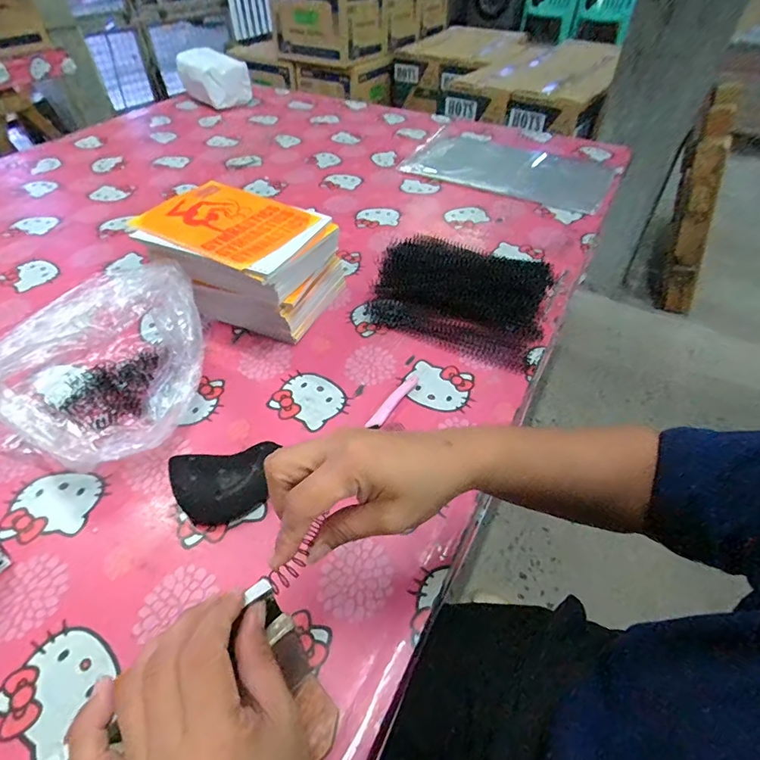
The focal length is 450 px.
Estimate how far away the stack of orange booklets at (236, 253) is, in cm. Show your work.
Edge pixels: (129, 222), (343, 287)
Real size ~ 30.1 cm
Size in the image = sqrt((343 - 129)**2 + (287 - 222)**2) = 224 px
Depth = focal length * real size / size in the image = 450 * 30.1 / 224 = 60.5 cm
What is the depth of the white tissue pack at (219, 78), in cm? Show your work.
Edge pixels: (179, 77), (250, 77)
Real size ~ 19.2 cm
Size in the image = 250 - 179 = 71 px
Depth = focal length * real size / size in the image = 450 * 19.2 / 71 = 121.7 cm
